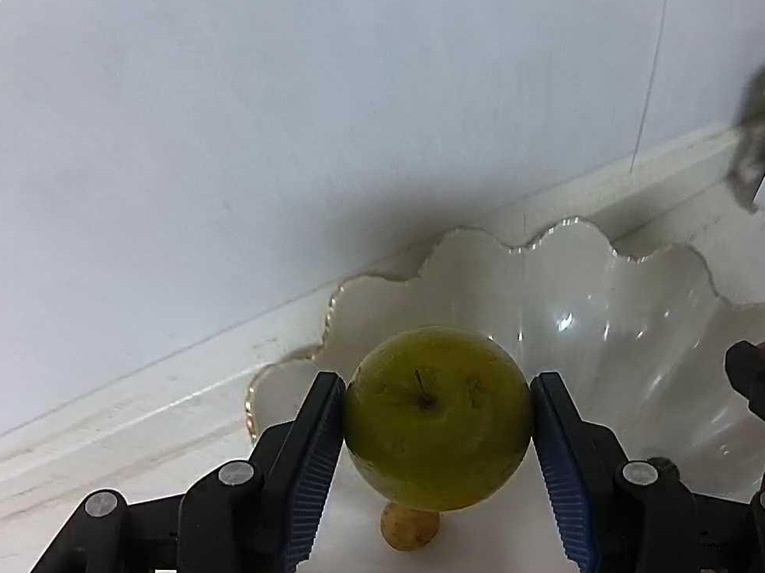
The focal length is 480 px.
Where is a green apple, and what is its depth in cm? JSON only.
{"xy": [435, 408], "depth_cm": 10.1}
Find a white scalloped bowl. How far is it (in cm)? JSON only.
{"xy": [638, 338], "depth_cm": 24.2}
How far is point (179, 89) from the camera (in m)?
0.14
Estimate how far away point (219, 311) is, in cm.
21.2
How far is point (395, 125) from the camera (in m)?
0.20
